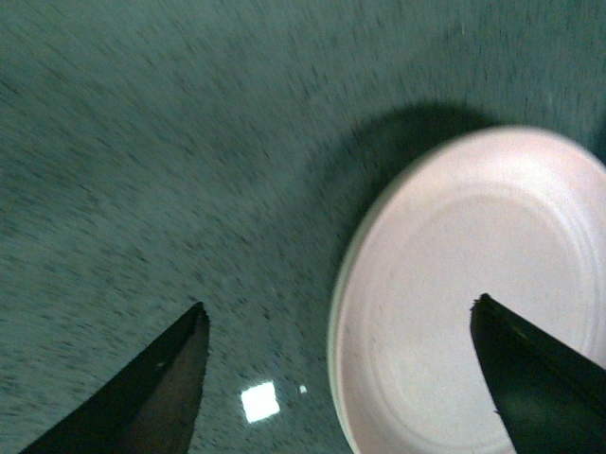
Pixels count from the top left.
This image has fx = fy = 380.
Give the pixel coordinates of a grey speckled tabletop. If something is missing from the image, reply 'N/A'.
(143, 142)
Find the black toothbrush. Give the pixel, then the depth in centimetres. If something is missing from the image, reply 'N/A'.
N/A
